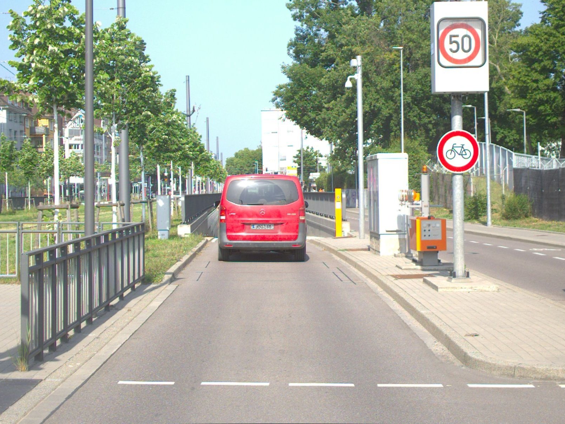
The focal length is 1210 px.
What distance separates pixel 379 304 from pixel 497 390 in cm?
671

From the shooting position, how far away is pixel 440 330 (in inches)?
501

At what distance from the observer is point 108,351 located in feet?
36.4

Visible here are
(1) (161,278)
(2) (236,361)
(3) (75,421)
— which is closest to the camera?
(3) (75,421)

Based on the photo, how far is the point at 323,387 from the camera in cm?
931

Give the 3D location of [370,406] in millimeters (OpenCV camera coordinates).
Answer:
(623, 1361, 8531)

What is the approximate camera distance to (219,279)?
20.2 meters

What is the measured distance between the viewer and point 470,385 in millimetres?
9467

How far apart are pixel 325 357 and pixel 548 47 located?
71430mm

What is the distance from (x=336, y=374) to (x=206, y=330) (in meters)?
3.27

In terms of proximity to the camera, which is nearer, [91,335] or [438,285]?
[91,335]

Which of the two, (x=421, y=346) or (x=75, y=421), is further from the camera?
(x=421, y=346)

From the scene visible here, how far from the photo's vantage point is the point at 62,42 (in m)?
21.5

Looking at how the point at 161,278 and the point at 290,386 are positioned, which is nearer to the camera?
the point at 290,386

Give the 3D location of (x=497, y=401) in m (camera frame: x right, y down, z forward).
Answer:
(1.54, 1.35, 8.68)

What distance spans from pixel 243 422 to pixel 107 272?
241 inches

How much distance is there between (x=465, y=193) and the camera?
216 ft

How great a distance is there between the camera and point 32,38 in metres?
21.9

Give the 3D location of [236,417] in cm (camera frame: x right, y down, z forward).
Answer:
(-31, 137, 811)

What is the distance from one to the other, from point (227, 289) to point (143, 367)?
25.9 ft

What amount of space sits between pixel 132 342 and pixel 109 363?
1.44 m

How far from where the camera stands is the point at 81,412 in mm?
8160

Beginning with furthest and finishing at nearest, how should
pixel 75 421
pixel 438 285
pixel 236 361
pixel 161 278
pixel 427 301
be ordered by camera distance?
pixel 161 278
pixel 438 285
pixel 427 301
pixel 236 361
pixel 75 421
